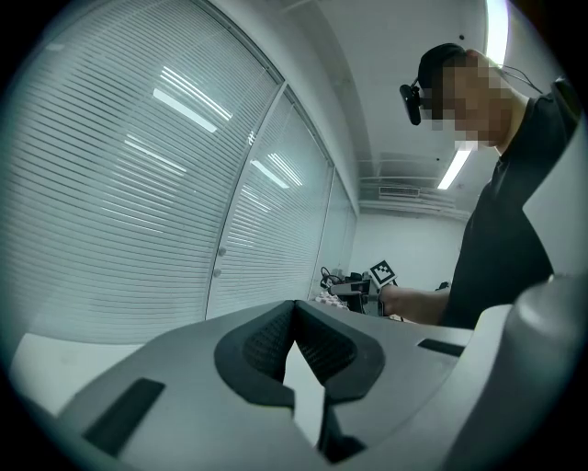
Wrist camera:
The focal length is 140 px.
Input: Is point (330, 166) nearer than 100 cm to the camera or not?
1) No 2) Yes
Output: 1
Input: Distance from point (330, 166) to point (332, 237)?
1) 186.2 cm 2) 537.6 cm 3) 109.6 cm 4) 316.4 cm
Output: 3
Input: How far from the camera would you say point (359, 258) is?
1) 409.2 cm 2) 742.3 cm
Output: 1
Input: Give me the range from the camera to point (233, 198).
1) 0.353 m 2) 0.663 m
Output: 2
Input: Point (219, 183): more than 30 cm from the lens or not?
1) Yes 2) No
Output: 1
